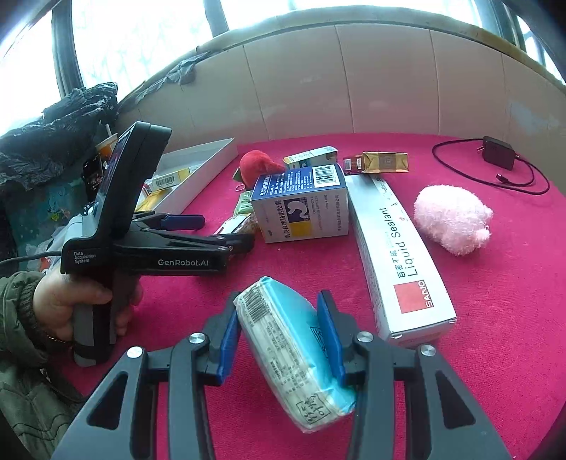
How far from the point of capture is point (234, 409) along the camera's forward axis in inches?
4.01

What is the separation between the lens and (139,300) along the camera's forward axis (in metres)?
0.157

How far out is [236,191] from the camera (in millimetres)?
314

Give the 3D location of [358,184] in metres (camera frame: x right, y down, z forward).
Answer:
(0.078, -0.055, 0.202)

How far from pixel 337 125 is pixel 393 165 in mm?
278

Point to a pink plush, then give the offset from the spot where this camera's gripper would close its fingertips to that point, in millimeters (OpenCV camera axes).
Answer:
[453,219], offset (132, -52, -2)

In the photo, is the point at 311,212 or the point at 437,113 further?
the point at 437,113

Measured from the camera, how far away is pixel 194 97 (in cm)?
43.6

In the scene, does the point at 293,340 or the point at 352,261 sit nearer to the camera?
the point at 293,340

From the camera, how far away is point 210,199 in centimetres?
31.8

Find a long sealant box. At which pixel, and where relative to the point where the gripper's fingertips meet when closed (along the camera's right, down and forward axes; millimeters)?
(400,255), offset (78, -26, -2)

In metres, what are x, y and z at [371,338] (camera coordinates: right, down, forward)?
(0.036, 0.039, 0.075)

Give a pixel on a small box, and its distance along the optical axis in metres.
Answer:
[311,157], 0.257 metres

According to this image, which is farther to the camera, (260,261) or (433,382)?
(260,261)

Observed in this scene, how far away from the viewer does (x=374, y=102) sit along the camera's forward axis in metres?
0.350

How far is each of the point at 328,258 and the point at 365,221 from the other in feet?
0.145

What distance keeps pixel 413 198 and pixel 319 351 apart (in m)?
0.209

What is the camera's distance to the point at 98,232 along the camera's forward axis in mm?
102

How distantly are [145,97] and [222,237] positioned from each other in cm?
60.9

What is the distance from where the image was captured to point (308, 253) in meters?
0.189
